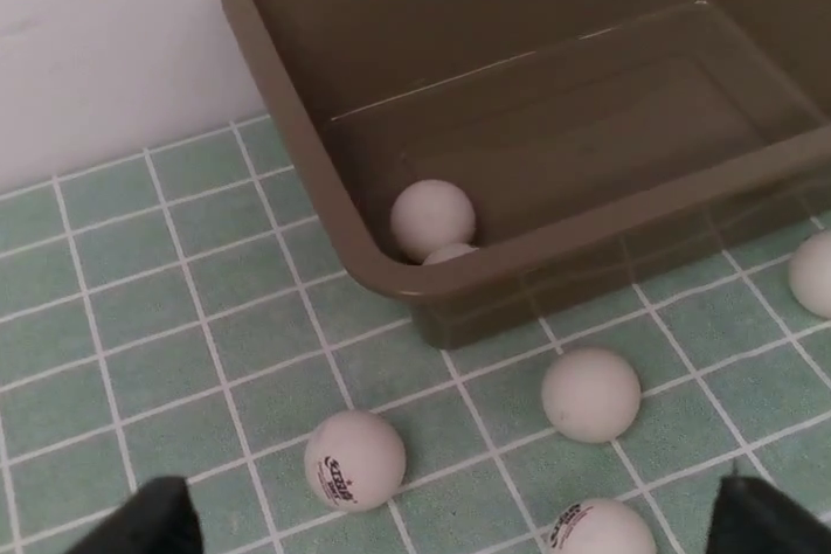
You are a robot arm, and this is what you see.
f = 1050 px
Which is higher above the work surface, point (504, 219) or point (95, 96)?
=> point (95, 96)
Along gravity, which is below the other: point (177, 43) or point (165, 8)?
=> point (177, 43)
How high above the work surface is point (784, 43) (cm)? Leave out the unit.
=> 1.7
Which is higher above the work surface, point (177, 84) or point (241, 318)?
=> point (177, 84)
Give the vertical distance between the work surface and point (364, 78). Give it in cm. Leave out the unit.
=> 2.0
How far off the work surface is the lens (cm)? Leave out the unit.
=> 38.9
